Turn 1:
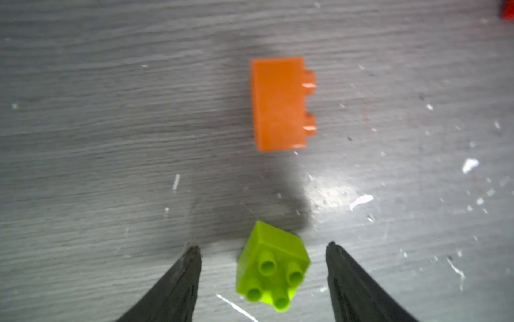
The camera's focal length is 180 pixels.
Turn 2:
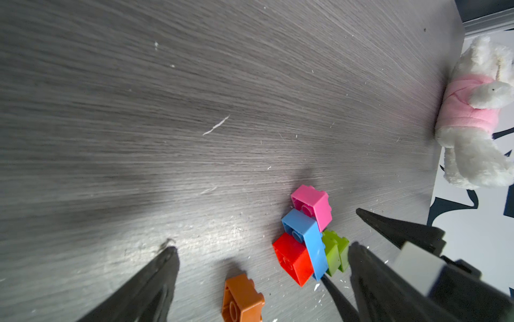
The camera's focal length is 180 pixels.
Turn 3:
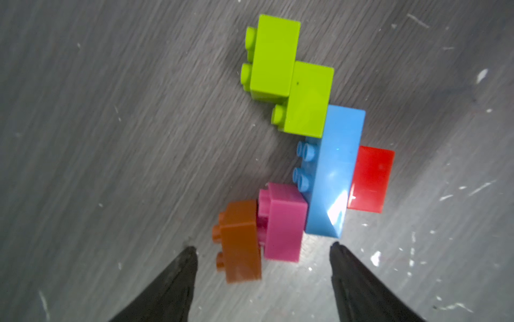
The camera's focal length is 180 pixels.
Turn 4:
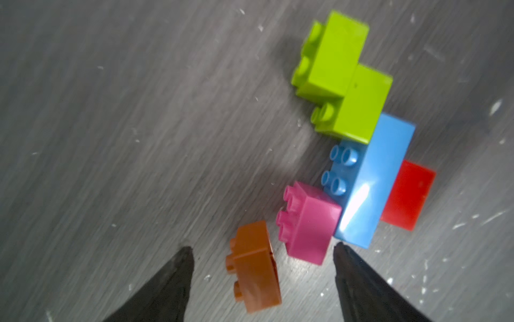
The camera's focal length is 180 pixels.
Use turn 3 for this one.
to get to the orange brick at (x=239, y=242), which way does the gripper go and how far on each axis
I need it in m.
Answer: 0.010 meters left, 0.012 meters up and 0.000 meters back to get there.
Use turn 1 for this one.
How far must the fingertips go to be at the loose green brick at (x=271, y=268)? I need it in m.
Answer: Distance is 0.017 meters.
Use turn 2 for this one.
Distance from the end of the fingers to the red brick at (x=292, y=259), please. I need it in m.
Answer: I estimate 0.076 meters.
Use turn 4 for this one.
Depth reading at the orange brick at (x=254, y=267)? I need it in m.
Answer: 0.089 meters from the camera.
